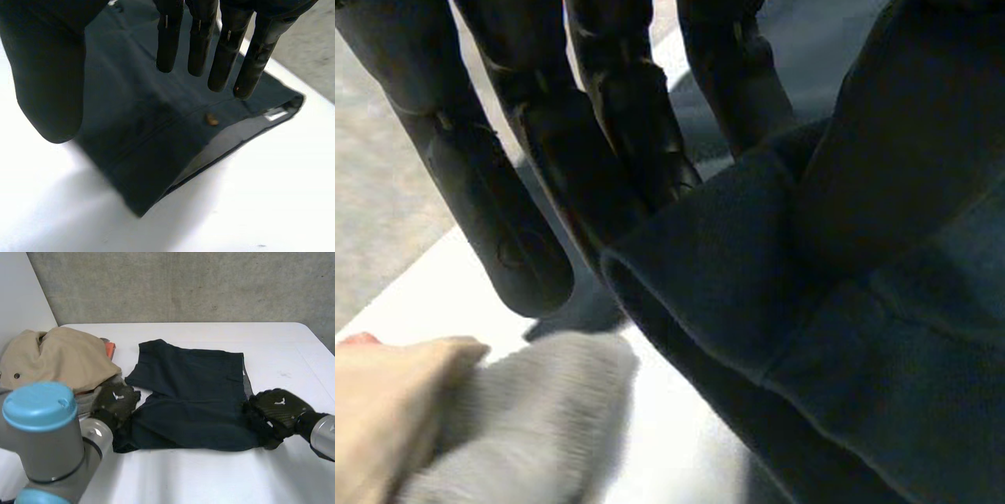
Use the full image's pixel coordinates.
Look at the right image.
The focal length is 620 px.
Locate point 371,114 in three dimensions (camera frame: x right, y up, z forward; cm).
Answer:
(-30.7, 14.0, 65.3)

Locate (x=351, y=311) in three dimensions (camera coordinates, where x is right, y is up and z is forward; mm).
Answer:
(-344, -66, 670)

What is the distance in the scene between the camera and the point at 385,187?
669 millimetres

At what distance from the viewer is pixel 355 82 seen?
2.105ft

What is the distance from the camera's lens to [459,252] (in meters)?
0.614

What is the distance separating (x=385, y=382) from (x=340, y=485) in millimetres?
57

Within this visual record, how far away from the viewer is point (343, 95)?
0.638 m

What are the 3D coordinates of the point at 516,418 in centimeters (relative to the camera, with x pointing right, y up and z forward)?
(-6.3, -6.9, 25.1)

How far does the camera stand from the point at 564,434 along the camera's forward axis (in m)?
0.225

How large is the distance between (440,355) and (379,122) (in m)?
0.452

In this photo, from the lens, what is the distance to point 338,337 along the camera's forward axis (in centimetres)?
65.8

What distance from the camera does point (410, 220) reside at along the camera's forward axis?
0.686 m

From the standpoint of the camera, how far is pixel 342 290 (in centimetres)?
66.3

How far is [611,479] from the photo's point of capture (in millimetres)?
233
